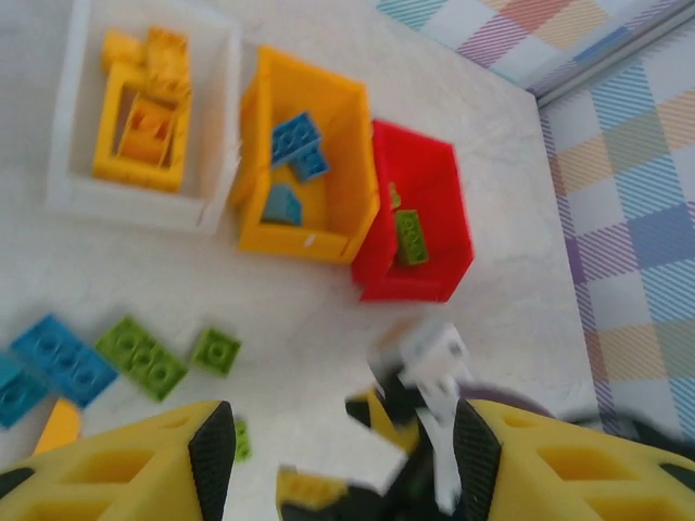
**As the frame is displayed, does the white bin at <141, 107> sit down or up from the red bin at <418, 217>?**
Up

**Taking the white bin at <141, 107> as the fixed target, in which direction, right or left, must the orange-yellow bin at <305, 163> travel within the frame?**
Left

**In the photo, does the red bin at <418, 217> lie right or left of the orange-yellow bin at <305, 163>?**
Right

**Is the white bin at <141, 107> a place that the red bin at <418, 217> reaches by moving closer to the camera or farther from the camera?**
Closer

